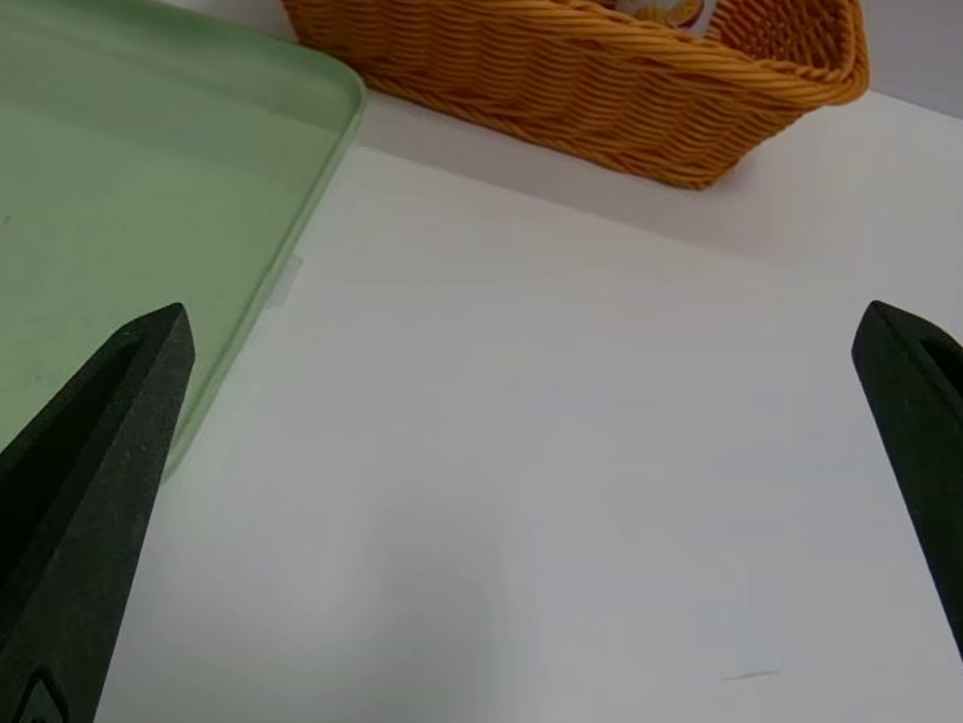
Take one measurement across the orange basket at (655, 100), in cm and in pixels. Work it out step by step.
Real size ≈ 26.2 cm
Edge pixels: (298, 35), (863, 35)
Size in pixels = 863 - 298 = 565 px
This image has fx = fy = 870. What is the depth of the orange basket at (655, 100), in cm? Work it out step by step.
Distance from the camera = focal length · real size / size in pixels = 870 · 26.2 / 565 = 40.3 cm
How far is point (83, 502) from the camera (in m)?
0.085
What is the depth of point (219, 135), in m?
0.391
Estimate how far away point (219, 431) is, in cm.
29.6
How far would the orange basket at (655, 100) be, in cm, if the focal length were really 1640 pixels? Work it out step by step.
Distance from the camera = focal length · real size / size in pixels = 1640 · 26.2 / 565 = 76.0 cm
